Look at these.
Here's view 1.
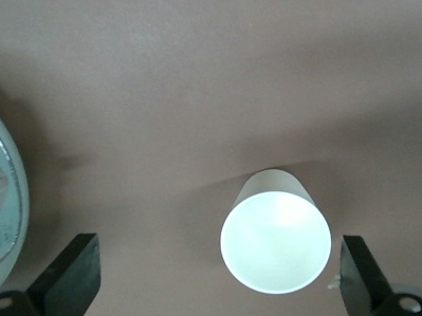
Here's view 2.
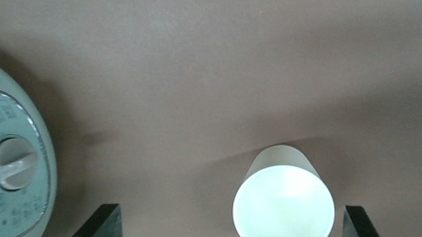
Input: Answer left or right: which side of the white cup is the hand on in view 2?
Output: Left.
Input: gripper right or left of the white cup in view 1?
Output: Left.
